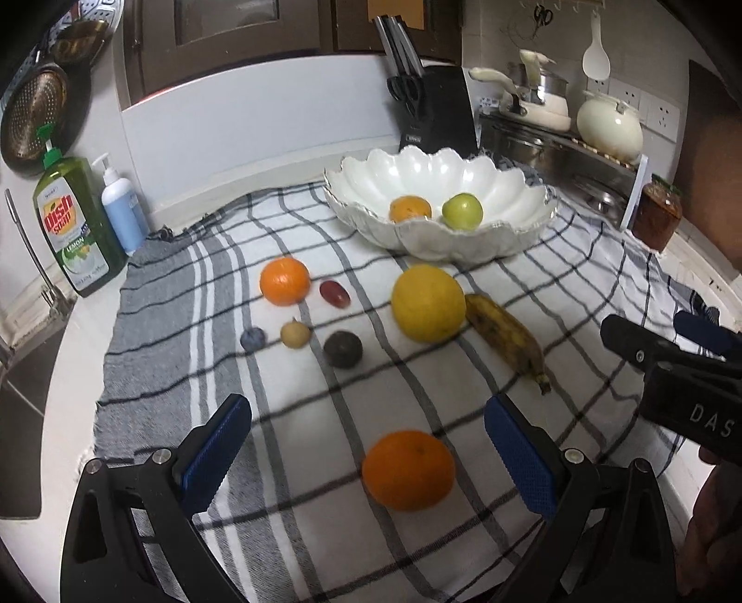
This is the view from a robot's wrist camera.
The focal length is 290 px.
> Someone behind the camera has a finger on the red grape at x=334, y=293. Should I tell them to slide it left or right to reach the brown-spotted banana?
Right
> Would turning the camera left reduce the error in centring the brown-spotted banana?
No
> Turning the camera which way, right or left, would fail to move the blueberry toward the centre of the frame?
Right
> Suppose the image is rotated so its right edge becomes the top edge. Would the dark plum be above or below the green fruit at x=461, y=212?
Below
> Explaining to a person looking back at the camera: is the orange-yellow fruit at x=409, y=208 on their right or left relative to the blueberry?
Left
